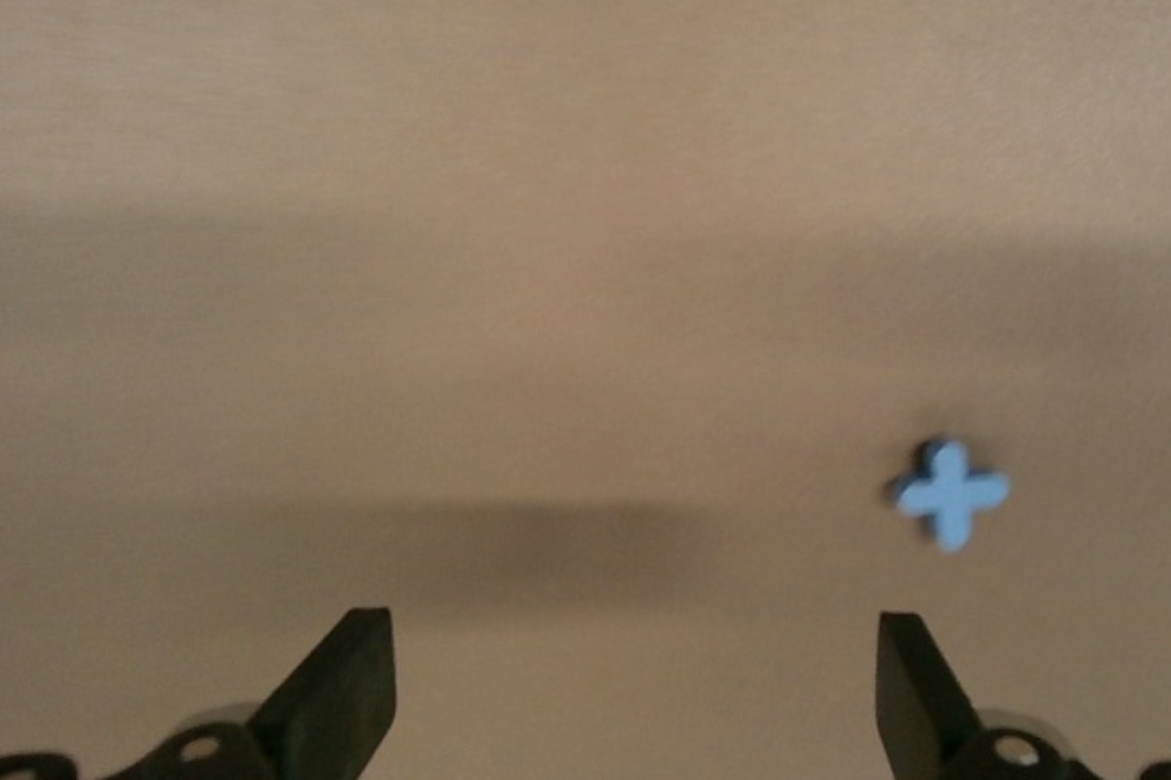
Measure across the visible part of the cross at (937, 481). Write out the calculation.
Physical size: about 2.2 cm
Opposite edges: (912, 459), (974, 513)
Size in the image = sqrt((974 - 912)^2 + (513 - 459)^2) = 82 px
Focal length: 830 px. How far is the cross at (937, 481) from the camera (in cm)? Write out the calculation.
Depth = focal length * physical size / size in the image = 830 * 2.2 / 82 = 22.3 cm
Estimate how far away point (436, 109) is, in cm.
19.7
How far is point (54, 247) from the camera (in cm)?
19.5
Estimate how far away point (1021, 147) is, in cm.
21.2
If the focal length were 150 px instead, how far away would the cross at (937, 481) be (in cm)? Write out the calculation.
Depth = focal length * physical size / size in the image = 150 * 2.2 / 82 = 4.0 cm
